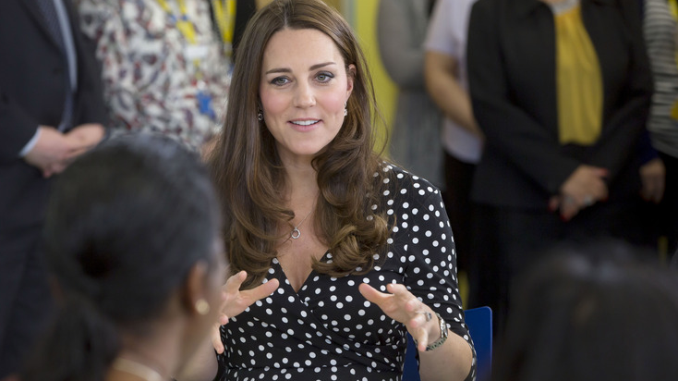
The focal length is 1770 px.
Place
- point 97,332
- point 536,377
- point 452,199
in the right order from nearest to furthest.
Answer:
point 536,377 → point 97,332 → point 452,199

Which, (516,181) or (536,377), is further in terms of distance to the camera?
(516,181)

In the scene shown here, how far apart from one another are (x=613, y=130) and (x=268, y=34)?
8.18ft

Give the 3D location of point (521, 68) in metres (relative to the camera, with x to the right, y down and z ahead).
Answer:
(0.66, -0.44, 6.47)

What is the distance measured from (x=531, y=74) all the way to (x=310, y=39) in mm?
2327

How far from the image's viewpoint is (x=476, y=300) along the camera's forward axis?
725 centimetres

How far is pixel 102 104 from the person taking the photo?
6.25m

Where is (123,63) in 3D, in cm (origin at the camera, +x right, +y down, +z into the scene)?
(-77, -46, 638)

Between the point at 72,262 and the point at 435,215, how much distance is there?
7.44ft

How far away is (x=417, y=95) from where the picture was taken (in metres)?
8.04

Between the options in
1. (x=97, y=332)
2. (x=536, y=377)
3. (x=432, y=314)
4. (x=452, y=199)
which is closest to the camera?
(x=536, y=377)

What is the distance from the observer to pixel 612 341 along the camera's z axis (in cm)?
166

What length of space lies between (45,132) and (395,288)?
2.68 m

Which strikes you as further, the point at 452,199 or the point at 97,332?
the point at 452,199

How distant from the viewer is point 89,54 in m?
6.24

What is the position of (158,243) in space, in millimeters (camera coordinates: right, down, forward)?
(-208, 61, 2047)

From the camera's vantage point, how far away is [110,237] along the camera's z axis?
6.68 feet

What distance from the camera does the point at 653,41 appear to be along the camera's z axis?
6.81 meters

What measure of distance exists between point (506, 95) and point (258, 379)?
2.79 m

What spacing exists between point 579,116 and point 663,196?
721mm

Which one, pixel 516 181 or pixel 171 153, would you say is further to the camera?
pixel 516 181

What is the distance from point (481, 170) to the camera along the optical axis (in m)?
6.76

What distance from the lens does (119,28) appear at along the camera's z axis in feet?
20.6
